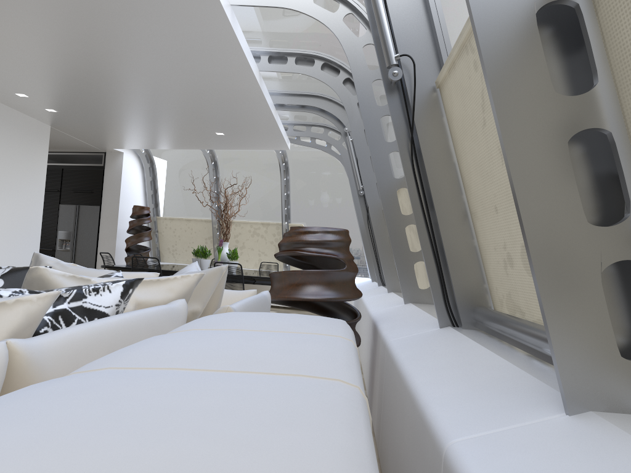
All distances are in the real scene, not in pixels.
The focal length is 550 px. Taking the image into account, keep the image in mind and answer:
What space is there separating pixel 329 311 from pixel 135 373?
3.23m

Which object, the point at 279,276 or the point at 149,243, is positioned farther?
the point at 149,243

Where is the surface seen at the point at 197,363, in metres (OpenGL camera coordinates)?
(-0.18, -0.19, -0.83)

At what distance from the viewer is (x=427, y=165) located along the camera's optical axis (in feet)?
8.75

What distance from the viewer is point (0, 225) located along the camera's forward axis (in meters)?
7.82

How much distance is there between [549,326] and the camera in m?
1.18

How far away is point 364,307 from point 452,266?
274 cm

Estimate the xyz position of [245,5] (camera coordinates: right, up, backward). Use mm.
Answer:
(-567, 1872, -4432)

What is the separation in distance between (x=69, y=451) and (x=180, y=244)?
11854mm

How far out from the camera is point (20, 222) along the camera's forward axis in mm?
8279

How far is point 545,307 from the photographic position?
1.19m

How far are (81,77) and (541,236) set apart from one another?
622 centimetres

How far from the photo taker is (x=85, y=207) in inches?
438

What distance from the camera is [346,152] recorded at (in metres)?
8.97

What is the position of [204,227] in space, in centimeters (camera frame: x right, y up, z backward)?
(-238, 19, -1169)

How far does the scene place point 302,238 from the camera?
3468mm

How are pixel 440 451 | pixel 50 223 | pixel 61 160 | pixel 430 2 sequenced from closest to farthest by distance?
1. pixel 440 451
2. pixel 430 2
3. pixel 50 223
4. pixel 61 160

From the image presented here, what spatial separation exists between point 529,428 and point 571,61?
845mm

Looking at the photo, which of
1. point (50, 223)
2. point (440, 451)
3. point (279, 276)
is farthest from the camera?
point (50, 223)

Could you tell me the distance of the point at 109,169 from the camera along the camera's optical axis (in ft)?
36.2

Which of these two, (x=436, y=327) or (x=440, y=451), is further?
(x=436, y=327)

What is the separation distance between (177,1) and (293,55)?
1.98m

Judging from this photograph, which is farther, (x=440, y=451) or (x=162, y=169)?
(x=162, y=169)
